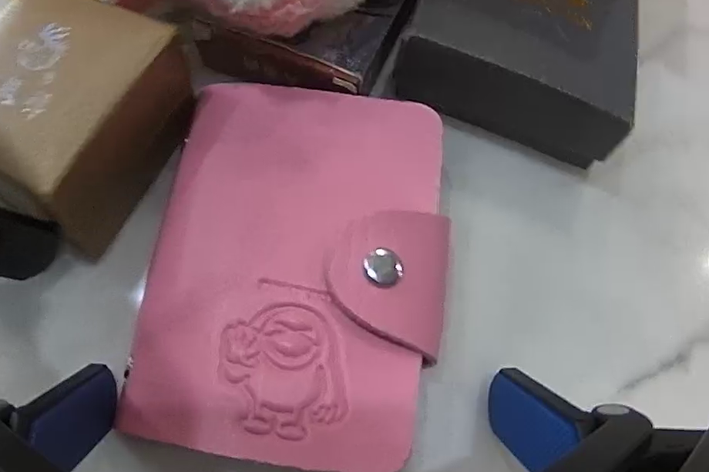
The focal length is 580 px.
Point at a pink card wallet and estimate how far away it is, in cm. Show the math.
Pixel: (298, 279)
Edge pixels: (152, 251), (444, 302)
Size in the image = √((444 - 152)² + (302 - 251)²) = 296 px
True size ≈ 7.6 cm
Distance from the camera = focal length · true size / size in the image = 580 · 7.6 / 296 = 14.9 cm
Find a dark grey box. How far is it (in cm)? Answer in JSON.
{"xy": [529, 31], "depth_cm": 15.6}
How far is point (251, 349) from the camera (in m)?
0.14
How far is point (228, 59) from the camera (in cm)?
17.6
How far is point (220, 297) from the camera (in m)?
0.14
